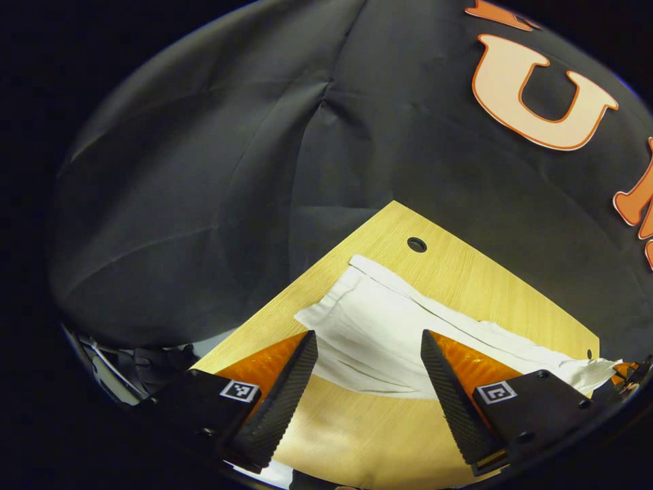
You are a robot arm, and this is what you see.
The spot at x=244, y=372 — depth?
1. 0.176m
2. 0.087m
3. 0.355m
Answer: 2
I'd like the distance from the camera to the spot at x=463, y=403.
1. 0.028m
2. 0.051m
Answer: 2
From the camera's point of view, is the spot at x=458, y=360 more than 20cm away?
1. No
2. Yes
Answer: 1
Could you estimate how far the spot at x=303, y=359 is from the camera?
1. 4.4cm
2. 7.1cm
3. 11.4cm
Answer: 3
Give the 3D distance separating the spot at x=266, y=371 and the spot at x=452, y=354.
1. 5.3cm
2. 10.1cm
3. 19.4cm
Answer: 2
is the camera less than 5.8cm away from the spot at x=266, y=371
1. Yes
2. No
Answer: 2
